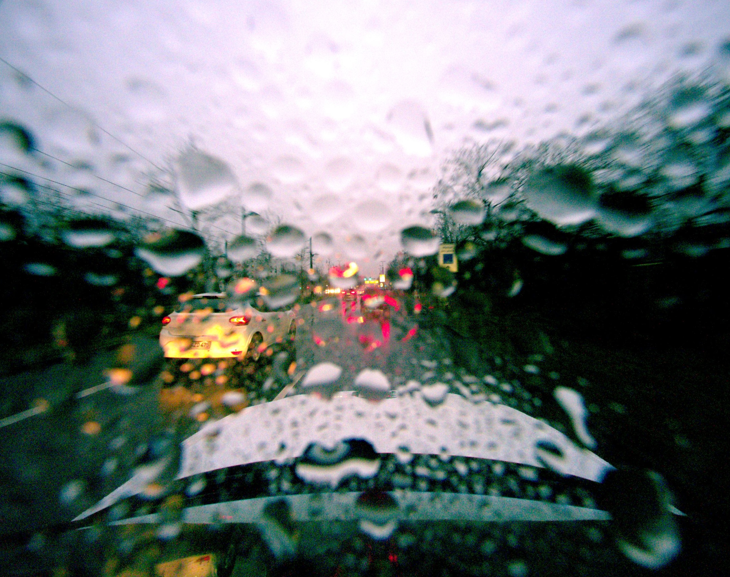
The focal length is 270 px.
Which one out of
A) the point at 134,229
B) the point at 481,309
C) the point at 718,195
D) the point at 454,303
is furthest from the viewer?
the point at 134,229

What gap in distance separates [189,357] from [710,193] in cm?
1334

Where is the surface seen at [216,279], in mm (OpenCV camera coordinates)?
(-2705, -129, 4802)

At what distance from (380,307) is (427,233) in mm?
5303

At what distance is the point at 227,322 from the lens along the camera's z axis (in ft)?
15.4

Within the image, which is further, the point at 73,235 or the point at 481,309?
the point at 481,309

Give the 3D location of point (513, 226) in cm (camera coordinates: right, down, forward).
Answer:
(940, -392, 1786)

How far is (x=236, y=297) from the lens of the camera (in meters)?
5.16

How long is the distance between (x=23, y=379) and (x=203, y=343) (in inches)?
142

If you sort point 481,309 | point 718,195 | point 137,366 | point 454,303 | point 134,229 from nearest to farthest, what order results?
point 137,366
point 718,195
point 481,309
point 454,303
point 134,229

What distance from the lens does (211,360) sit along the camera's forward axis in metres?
4.39

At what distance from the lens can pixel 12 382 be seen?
474cm

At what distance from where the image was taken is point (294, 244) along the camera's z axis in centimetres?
3125

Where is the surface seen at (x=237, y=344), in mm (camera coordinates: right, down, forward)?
(-2279, 973, 4705)

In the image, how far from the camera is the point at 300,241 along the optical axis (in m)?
31.3

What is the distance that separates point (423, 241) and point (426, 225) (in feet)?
3.11

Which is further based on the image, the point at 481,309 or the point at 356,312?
the point at 356,312

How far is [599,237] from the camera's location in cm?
1116

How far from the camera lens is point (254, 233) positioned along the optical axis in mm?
20640

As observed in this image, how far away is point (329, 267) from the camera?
51.9 metres

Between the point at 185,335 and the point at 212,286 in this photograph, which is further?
the point at 212,286

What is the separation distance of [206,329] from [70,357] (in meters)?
4.47

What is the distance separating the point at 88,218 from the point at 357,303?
11.5m
